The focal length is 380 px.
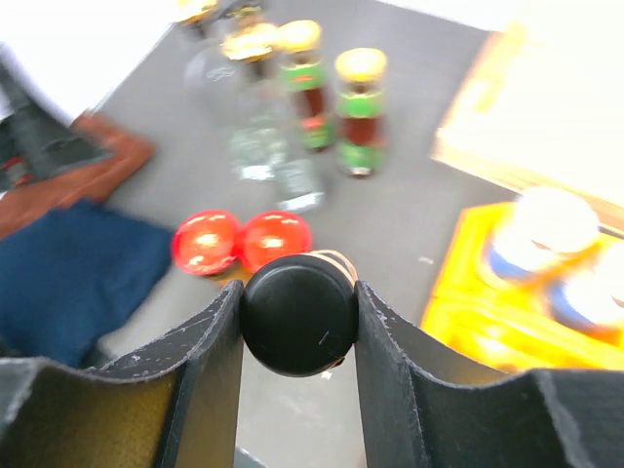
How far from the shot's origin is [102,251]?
0.499 metres

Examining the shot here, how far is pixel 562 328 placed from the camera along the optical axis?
36.4 cm

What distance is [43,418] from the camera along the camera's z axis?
36 mm

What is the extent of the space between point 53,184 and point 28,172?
1.041 ft

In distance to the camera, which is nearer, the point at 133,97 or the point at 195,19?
the point at 195,19

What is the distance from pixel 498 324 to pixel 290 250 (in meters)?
0.222

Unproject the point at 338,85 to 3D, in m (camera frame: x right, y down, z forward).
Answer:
(0.043, -0.241, 0.604)

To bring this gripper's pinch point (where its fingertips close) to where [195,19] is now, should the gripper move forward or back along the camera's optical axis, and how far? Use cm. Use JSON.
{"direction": "forward", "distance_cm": 17.8}

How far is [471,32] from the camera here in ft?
2.014

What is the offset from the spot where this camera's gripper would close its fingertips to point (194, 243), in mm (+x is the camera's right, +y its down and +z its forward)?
(-113, -14, 229)

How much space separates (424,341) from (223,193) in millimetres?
499

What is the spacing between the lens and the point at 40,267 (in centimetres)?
46.6

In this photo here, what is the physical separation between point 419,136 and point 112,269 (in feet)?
1.505

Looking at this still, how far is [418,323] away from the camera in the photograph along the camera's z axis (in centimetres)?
45.6

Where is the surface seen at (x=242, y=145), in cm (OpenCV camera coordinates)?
(-9.6, -12.6, 52.7)

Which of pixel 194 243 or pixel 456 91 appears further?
pixel 456 91

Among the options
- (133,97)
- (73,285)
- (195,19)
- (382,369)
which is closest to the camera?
(382,369)

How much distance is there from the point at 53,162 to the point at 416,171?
1.387 ft

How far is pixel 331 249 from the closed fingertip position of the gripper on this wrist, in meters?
0.356

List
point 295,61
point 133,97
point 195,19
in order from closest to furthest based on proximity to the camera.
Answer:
point 195,19 → point 295,61 → point 133,97

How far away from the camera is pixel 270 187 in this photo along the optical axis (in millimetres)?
550

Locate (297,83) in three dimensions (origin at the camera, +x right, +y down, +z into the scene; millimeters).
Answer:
(-16, -176, 437)

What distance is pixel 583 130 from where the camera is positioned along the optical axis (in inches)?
20.48

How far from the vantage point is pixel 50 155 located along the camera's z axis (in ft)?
1.026

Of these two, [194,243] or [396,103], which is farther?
[396,103]

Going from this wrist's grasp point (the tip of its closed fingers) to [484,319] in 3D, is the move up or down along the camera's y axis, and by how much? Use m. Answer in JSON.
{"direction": "down", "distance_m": 0.064}

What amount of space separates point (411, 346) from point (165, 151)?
1.937ft
